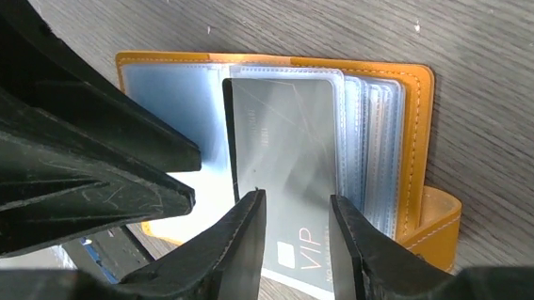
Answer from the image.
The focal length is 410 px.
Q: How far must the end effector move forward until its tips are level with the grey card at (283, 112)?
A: 2.9 cm
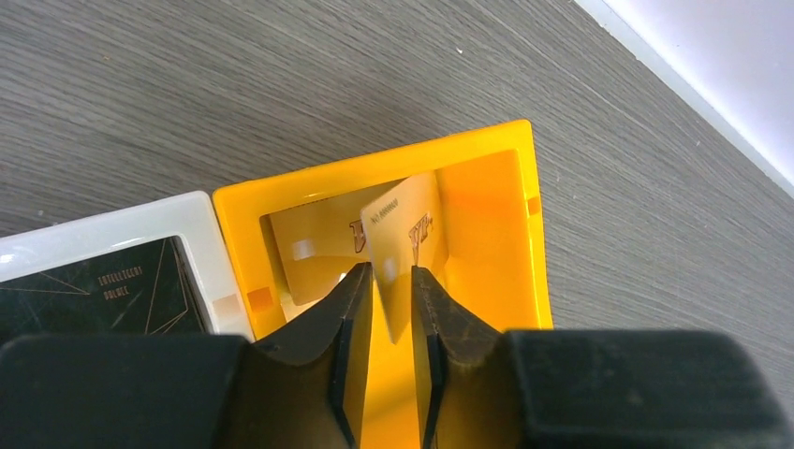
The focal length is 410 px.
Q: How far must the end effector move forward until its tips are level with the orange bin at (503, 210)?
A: 3.7 cm
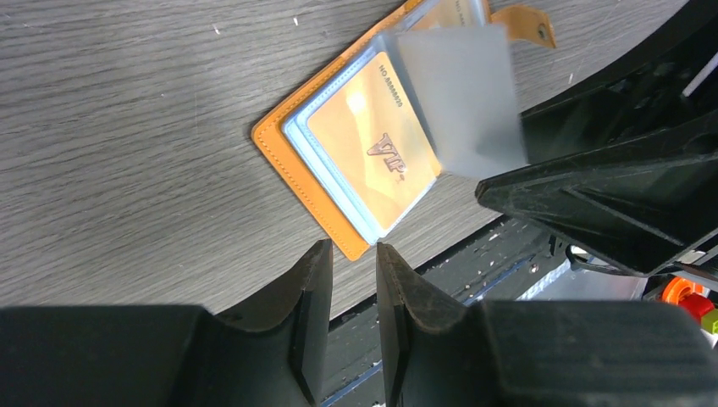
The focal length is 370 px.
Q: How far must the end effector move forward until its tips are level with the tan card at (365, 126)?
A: 6.8 cm
